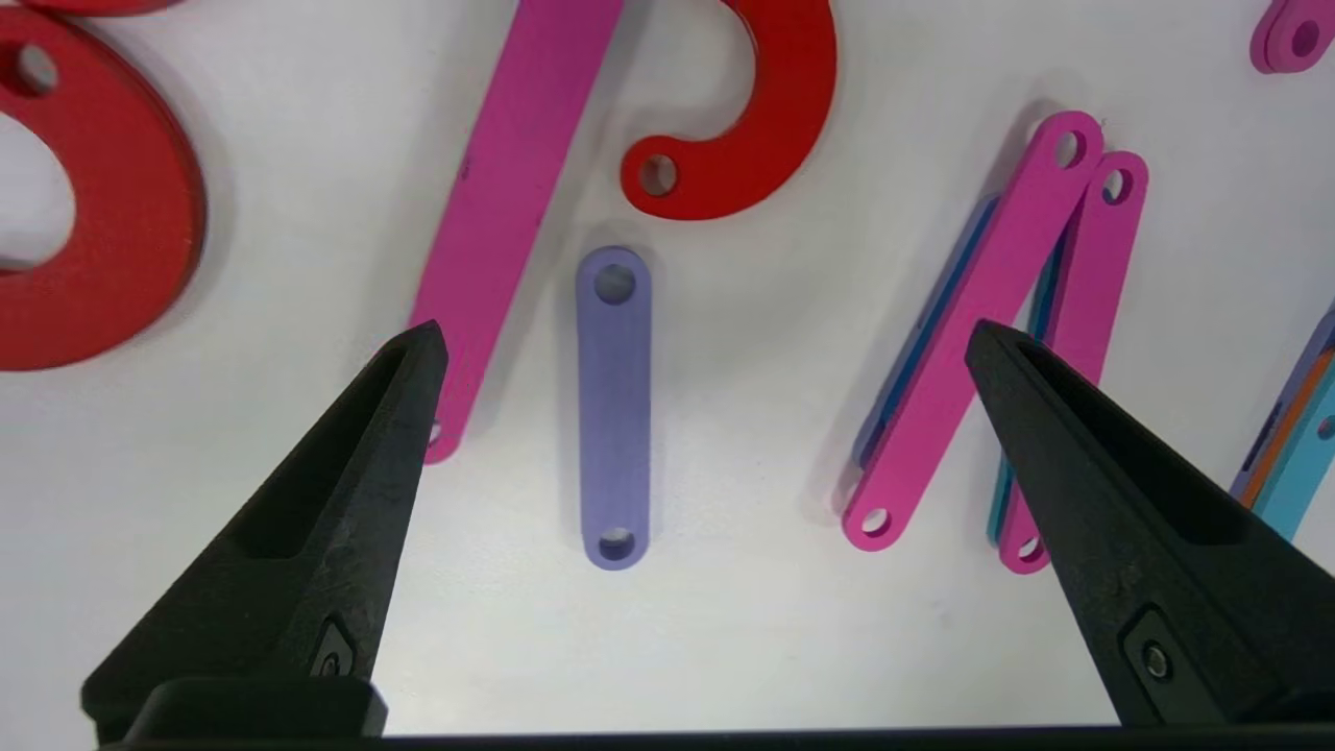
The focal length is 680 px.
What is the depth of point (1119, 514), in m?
0.081
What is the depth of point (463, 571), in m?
0.182
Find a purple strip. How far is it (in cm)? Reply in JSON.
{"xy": [613, 290], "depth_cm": 16.7}
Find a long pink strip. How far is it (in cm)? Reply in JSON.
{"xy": [1106, 225], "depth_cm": 18.2}
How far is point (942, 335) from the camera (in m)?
0.181
